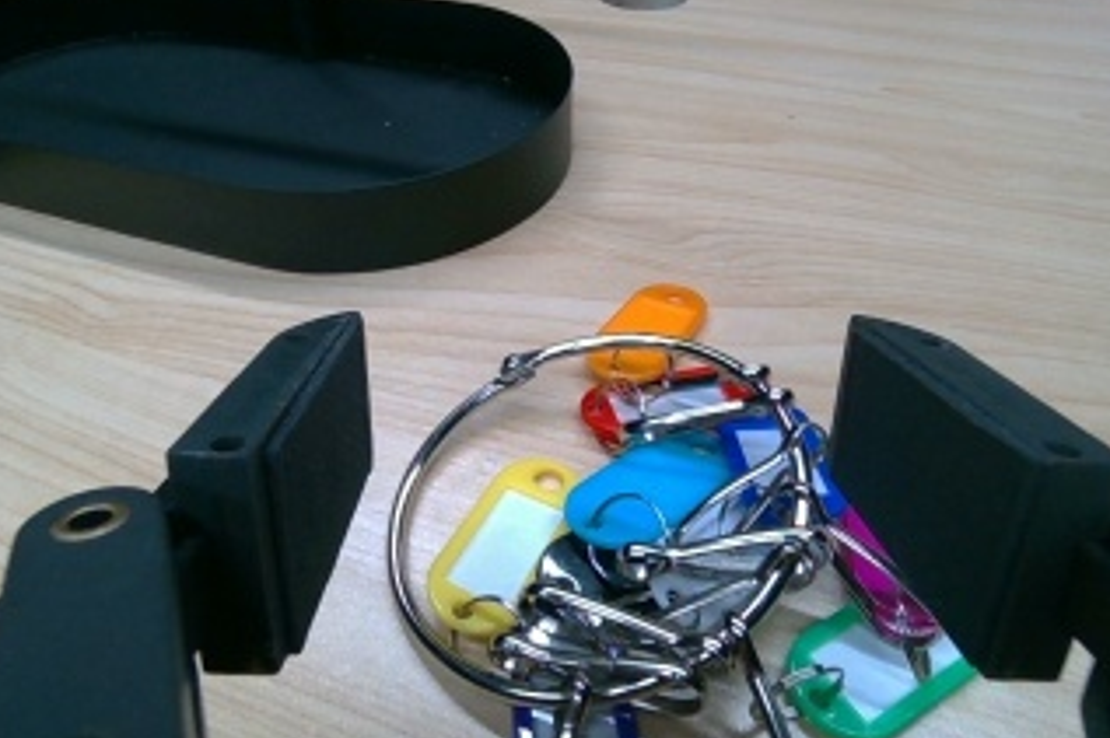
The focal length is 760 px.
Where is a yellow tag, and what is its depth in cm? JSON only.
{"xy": [509, 526], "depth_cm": 16.2}
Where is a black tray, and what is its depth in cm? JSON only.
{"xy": [306, 127], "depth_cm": 30.7}
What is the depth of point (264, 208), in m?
0.220
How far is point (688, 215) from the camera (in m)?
0.258
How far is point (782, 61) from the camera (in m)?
0.350
